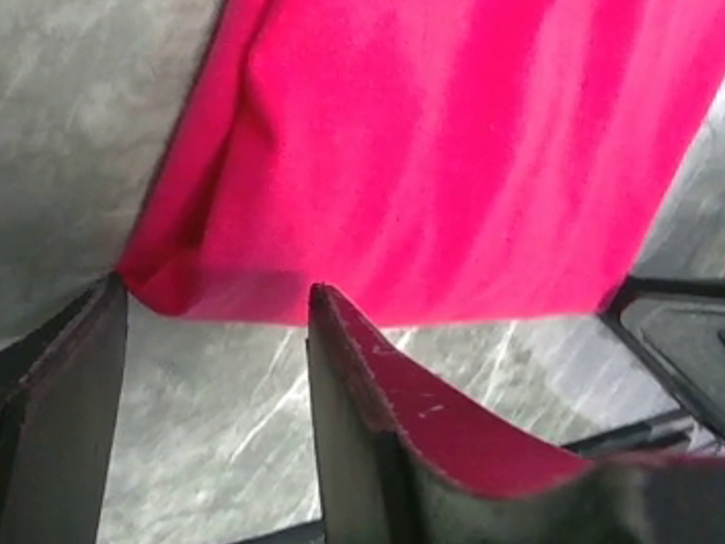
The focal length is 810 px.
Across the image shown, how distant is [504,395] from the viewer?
32.6 cm

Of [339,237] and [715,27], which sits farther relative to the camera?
[715,27]

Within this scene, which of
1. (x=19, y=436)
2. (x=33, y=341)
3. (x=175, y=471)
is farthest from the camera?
(x=175, y=471)

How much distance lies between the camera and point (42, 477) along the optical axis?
3.50 inches

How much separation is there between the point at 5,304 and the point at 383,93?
0.085m

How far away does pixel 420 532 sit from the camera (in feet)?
0.191

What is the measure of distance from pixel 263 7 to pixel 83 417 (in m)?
0.076

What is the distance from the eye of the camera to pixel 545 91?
21.2 cm

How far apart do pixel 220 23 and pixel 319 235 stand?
0.171 ft

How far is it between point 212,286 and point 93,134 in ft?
0.137

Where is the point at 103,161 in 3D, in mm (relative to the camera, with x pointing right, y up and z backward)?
(-44, 19, -131)

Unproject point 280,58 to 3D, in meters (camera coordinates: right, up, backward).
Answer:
(-0.015, 0.039, -0.142)

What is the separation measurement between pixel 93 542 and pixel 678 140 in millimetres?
254

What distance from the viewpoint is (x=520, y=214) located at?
0.765 ft

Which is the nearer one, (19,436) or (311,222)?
(19,436)

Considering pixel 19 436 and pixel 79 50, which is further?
pixel 79 50

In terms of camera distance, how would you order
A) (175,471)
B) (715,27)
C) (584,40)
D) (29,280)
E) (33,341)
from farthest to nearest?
(715,27), (584,40), (175,471), (29,280), (33,341)

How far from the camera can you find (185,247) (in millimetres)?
151

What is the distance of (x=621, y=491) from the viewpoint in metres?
0.035

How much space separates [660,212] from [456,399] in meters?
0.290

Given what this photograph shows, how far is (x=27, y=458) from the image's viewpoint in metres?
0.082

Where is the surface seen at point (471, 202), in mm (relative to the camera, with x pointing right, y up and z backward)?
(27, 18, -207)

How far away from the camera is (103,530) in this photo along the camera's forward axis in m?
0.181
